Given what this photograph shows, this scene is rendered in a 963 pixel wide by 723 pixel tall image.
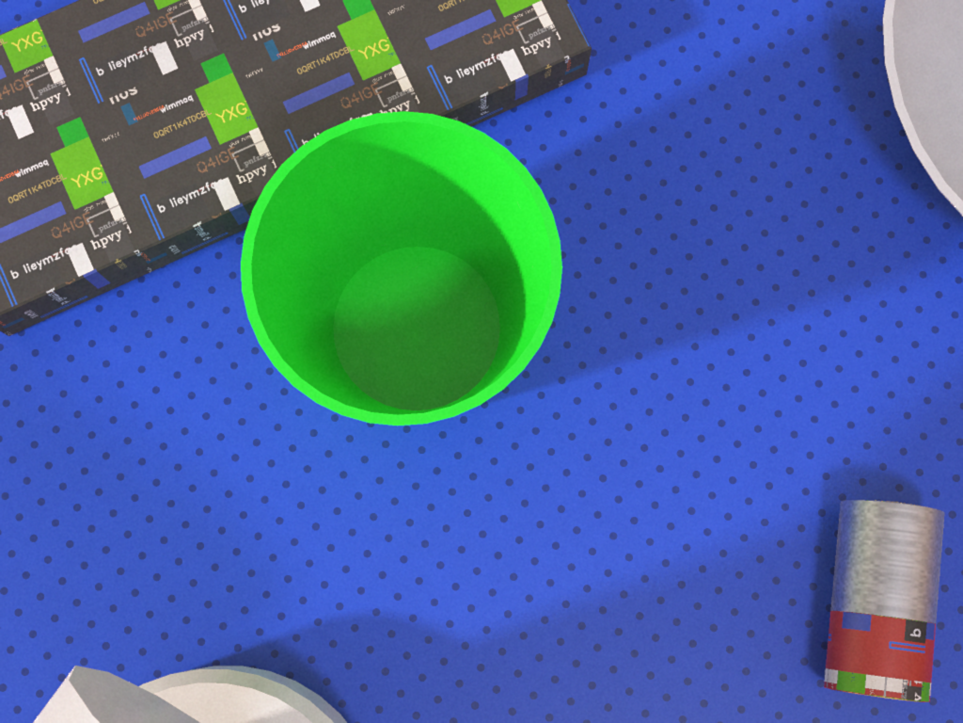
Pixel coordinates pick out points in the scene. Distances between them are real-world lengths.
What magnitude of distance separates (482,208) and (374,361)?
0.075 meters

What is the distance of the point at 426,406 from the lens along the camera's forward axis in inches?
19.71

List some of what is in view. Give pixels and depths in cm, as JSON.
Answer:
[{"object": "cup", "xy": [401, 268], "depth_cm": 50.9}]

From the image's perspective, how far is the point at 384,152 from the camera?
43.8 cm

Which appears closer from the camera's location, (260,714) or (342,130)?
(342,130)

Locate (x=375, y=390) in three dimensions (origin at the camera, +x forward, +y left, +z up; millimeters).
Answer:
(502, 36, -10)

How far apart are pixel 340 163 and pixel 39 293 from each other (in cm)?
12.0

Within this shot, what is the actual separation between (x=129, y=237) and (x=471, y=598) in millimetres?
166

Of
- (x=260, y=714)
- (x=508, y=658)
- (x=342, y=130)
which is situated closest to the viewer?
(x=342, y=130)

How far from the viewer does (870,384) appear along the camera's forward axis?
19.90 inches

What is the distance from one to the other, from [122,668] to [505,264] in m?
0.185

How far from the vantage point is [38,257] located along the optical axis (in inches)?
19.14

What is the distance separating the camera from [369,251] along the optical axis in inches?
19.75

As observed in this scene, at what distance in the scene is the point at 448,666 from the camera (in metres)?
0.490

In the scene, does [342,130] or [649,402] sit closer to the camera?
[342,130]

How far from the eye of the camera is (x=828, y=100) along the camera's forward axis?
522 mm

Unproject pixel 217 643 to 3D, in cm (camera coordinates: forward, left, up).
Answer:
(49.2, 8.8, -9.4)

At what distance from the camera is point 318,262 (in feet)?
1.552
